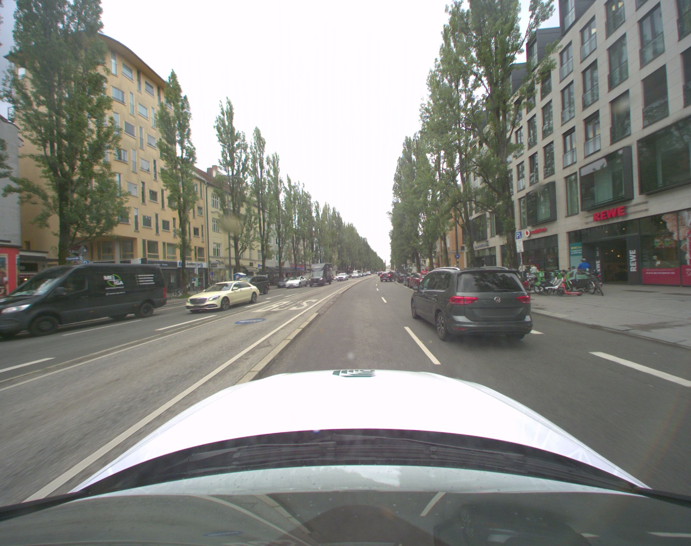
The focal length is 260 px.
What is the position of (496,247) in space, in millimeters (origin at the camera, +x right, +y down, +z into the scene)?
(17382, -2872, 30738)

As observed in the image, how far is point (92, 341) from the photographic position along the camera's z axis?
7534 mm

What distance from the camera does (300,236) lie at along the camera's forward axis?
54.9 m

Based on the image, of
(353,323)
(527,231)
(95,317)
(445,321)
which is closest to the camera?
(445,321)

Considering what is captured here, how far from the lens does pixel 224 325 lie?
8.08m

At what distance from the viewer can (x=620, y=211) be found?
1592cm

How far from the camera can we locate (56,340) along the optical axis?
804 cm

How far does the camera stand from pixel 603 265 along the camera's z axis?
17.9 m

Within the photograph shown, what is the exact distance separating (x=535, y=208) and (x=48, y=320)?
42.4 meters

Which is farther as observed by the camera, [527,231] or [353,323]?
[527,231]

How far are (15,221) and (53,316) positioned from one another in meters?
24.5

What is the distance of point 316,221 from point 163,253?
142 feet

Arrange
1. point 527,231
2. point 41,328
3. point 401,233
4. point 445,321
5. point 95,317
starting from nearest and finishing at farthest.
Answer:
point 445,321, point 41,328, point 95,317, point 527,231, point 401,233

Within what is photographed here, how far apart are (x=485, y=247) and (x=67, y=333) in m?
37.2

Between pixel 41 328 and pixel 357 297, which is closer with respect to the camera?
pixel 41 328

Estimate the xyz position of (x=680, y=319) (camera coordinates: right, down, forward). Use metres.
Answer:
(8.54, 1.23, 6.69)

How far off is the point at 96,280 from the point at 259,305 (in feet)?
21.8

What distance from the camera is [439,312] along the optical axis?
5841mm

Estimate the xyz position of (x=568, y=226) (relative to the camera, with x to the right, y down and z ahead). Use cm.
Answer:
(1708, -347, 2027)

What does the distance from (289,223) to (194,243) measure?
16743 mm

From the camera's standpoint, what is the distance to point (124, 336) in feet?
26.0

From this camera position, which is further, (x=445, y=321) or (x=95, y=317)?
(x=95, y=317)

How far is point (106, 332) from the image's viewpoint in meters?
8.99
